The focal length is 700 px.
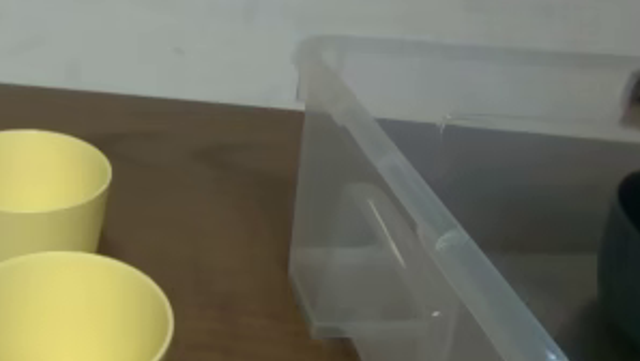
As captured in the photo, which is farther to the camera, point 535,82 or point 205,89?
point 205,89

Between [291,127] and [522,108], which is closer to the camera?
[522,108]

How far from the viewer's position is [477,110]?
16.65 inches

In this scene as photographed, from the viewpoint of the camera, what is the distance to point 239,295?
388mm

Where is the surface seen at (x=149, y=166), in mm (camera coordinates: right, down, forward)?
(-124, -10, 493)

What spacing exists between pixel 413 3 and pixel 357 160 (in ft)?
1.039

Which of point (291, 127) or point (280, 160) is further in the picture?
point (291, 127)

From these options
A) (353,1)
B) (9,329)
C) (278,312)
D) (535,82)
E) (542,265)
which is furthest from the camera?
(353,1)

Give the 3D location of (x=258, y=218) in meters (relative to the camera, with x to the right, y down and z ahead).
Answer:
(-0.042, 0.025, 0.462)

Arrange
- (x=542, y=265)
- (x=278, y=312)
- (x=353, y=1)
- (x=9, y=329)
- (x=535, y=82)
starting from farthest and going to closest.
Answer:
(x=353, y=1) > (x=542, y=265) > (x=535, y=82) > (x=278, y=312) > (x=9, y=329)

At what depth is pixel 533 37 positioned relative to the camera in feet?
2.071

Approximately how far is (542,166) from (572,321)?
0.304 ft

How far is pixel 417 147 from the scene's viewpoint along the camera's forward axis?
0.420 m

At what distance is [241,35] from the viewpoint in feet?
1.910

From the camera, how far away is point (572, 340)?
1.335 ft

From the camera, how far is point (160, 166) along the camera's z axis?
496mm

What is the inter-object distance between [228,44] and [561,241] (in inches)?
11.56

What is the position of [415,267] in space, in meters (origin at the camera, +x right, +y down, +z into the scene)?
(0.034, 0.032, 0.265)

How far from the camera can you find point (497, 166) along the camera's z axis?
443 millimetres

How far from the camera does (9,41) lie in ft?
1.791

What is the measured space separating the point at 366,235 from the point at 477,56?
137 mm

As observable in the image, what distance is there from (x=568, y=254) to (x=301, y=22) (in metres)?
0.269

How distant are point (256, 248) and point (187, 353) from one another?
106mm
